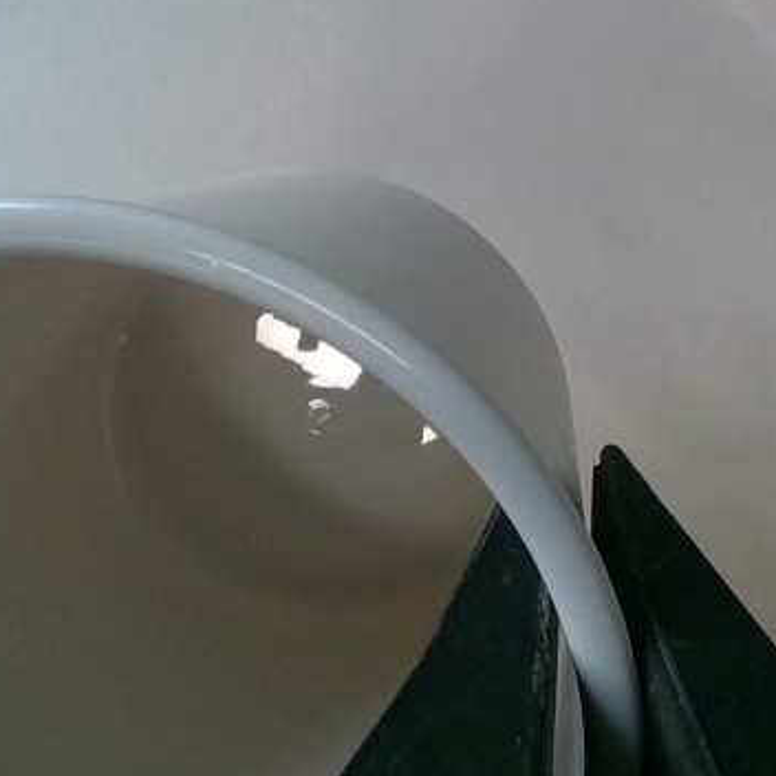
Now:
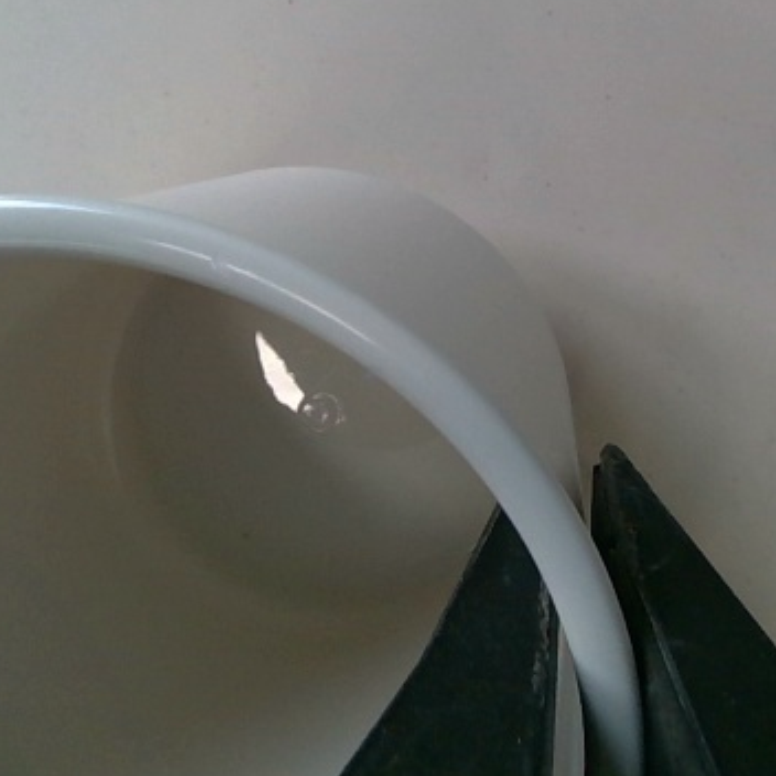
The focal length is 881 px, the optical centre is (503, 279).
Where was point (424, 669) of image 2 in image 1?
on the gripper
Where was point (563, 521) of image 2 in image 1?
on the gripper
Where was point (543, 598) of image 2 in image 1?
on the gripper
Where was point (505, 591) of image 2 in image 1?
on the gripper
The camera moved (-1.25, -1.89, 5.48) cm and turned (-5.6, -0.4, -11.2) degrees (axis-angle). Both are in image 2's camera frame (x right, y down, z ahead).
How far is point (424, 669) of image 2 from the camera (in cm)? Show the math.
Match in image 1: it moves with the camera, so can't triangulate
Estimated depth ≈ 6.7 cm
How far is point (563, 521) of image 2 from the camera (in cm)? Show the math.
Match in image 1: it moves with the camera, so can't triangulate
Estimated depth ≈ 6.9 cm
